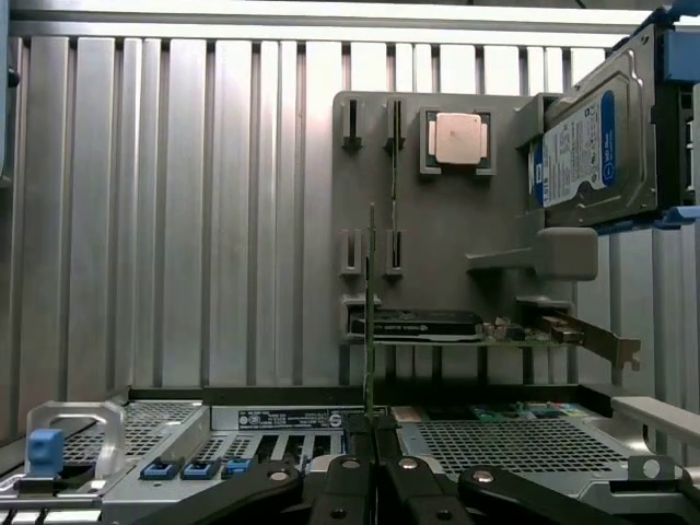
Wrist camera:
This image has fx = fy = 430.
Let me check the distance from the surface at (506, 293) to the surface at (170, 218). About 0.296 m
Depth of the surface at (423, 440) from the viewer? About 0.276 m
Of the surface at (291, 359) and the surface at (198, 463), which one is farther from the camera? The surface at (291, 359)
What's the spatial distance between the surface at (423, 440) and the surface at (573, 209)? About 0.187 m
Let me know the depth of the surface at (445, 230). About 0.368 m
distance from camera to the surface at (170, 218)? About 0.368 m
